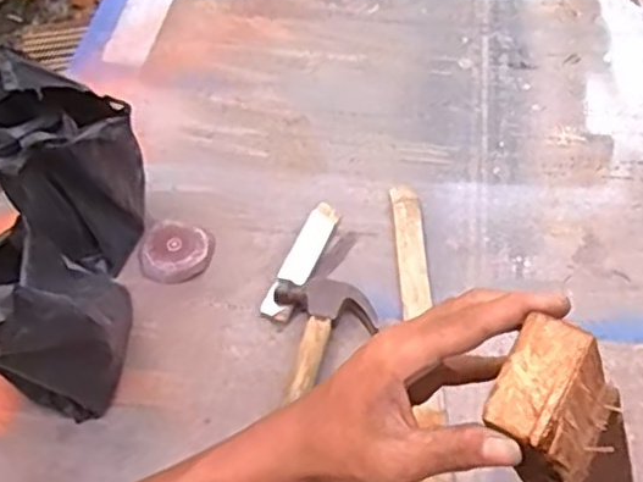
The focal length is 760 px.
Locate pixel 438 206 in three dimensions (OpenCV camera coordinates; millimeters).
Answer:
(150, -43, 948)

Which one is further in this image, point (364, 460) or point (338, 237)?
point (338, 237)

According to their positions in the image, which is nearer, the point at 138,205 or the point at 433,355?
the point at 433,355

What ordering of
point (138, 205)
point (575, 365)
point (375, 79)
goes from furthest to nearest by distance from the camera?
1. point (375, 79)
2. point (138, 205)
3. point (575, 365)

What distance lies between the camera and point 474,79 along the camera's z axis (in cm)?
107.5

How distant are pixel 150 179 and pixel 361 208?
0.276m

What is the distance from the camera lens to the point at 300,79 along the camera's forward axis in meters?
1.103

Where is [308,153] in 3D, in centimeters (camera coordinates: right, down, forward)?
(-1.6, -11.9, 102.9)

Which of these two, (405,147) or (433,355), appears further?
(405,147)

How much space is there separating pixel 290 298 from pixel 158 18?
58.5 cm

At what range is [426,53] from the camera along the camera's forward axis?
1106 mm

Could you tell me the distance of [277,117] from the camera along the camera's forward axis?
1.067 metres

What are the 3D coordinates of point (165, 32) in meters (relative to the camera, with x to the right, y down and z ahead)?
(-0.236, -0.320, 1.181)

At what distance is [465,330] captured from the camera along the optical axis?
1.148ft

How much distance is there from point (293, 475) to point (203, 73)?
844 mm

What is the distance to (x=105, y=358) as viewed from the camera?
2.473ft

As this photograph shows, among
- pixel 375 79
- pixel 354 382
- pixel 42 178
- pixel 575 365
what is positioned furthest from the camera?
pixel 375 79

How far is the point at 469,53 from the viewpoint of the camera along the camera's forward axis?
110.6 centimetres

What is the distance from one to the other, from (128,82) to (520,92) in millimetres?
560

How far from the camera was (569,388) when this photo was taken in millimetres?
325

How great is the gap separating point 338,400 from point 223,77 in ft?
2.725

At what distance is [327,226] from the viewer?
93.2 cm

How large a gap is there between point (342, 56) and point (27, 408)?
0.637m
